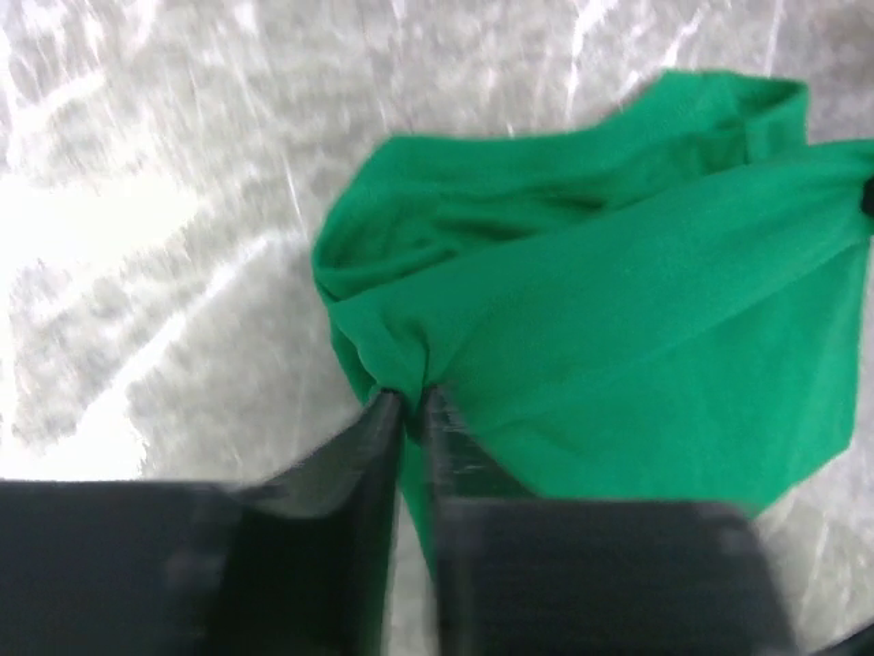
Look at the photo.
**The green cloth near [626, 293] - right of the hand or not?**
Yes

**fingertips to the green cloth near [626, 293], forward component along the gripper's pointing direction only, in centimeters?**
5.4

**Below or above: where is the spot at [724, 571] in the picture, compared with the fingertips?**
Below

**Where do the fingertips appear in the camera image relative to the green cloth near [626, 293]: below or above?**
Below

